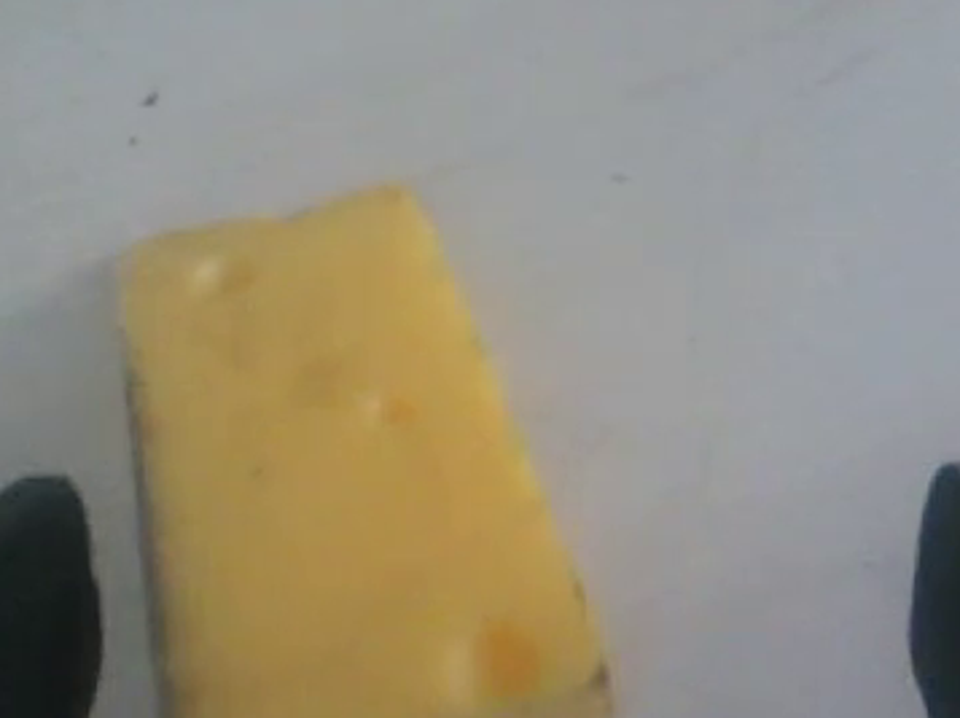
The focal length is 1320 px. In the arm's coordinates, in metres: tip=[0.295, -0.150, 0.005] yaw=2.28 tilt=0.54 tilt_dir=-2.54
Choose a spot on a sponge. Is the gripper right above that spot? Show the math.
Sponge: pixel (358, 536)
Where the gripper would land: (527, 667)
Offset right in the image ≈ -0.014 m
Offset up in the image ≈ 0.012 m
Image right, in the arm's axes = (cos(yaw), sin(yaw)) = (cos(2.28), sin(2.28)) = (-0.651, 0.759)
Image up, in the arm's axes = (-sin(yaw), cos(yaw)) = (-0.759, -0.651)
Move = offset right × image right + offset up × image up = -0.014 × (-0.651, 0.759) + 0.012 × (-0.759, -0.651) = (0.000, -0.018) m
Target = tip + move = (0.295, -0.150) + (0.000, -0.018) = (0.295, -0.168) m
Distance to move = √(0.000² + (-0.018)²) = 0.018 m
Lined up (within 0.02 m)? 0.018 < 0.02, so yes
